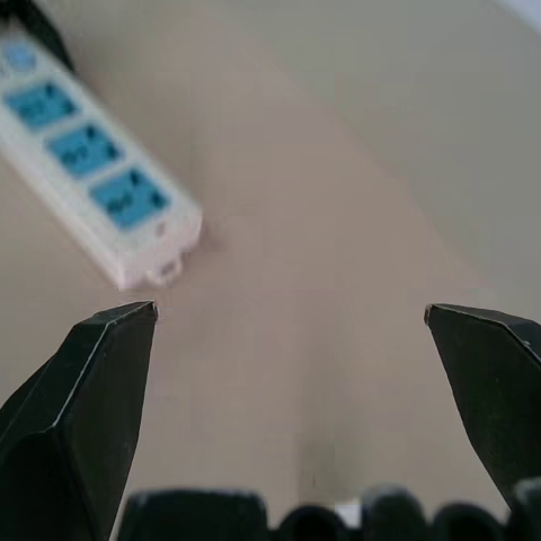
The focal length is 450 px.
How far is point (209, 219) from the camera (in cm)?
27.8
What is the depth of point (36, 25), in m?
0.28
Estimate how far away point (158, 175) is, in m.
0.25
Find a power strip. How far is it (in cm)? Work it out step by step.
Location: (125, 209)
Edges: (33, 188), (112, 119)
Size in pixels = sqrt((112 - 33)^2 + (188 - 119)^2) = 105 px
Real size ≈ 5.9 cm
Depth = focal length * real size / size in pixels = 450 * 5.9 / 105 = 25.3 cm
